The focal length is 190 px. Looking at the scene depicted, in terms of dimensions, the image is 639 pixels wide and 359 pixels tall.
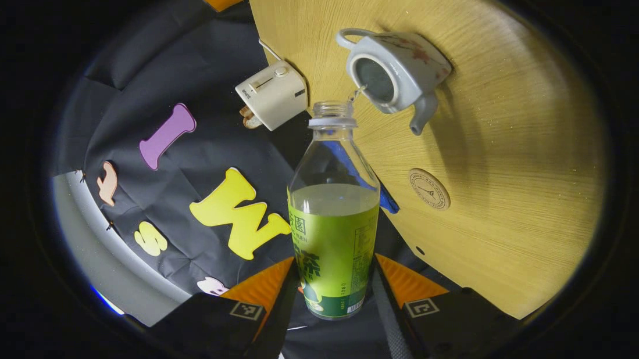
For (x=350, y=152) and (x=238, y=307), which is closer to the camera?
(x=238, y=307)

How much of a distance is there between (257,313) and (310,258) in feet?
0.165

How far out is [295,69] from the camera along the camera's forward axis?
38.3cm

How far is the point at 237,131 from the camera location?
589mm

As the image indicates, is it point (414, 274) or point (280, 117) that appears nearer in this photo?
point (414, 274)

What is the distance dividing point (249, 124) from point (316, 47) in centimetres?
31.2

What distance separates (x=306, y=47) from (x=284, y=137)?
0.364 meters

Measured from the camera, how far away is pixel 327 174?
10.0cm

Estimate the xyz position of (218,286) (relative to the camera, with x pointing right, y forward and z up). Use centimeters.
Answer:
(-50.8, 66.6, -58.8)

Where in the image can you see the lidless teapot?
(396, 71)

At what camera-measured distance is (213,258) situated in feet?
2.130

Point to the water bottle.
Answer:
(333,225)

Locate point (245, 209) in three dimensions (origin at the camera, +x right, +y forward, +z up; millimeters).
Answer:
(-266, 622, -122)

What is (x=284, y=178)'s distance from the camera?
0.610m

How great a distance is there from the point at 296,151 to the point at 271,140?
94 mm

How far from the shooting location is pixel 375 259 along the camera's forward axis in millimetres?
123

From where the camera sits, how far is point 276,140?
0.597 m

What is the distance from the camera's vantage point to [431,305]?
5.6 cm

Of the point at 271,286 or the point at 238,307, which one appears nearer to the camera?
the point at 238,307
